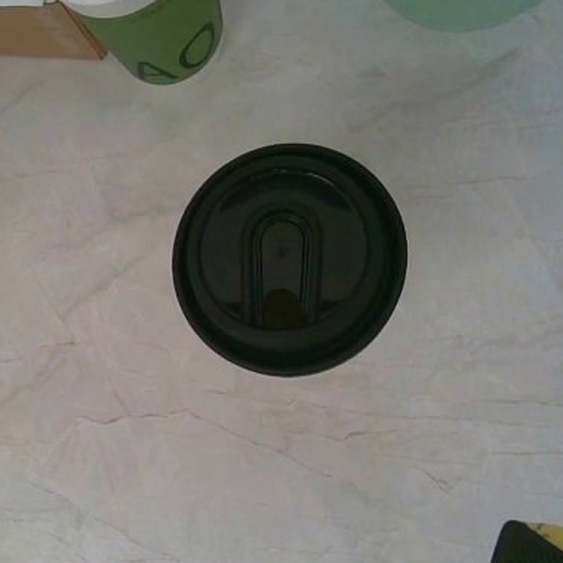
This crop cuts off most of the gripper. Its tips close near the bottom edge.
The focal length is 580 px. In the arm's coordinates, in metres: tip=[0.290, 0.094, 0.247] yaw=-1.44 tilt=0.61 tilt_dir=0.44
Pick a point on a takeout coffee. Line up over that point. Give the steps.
Takeout coffee: pixel (291, 258)
Where the gripper would land: (293, 447)
Gap right in the image ≈ 0.008 m
Gap up in the image ≈ 0.077 m
Image right, in the arm's axes = (cos(yaw), sin(yaw)) = (cos(-1.44), sin(-1.44)) = (0.130, -0.991)
Image up, in the arm's axes = (-sin(yaw), cos(yaw)) = (0.991, 0.130)
Move = gap right * image right + gap up * image up = 0.008 * (0.130, -0.991) + 0.077 * (0.991, 0.130) = (0.077, 0.002) m
Target = tip + move = (0.290, 0.094) + (0.077, 0.002) = (0.367, 0.096) m
Length of the move = sqrt(0.077^2 + 0.002^2) = 0.077 m
Lined up before moving (within 0.02 m)? 0.077 >= 0.02, so no
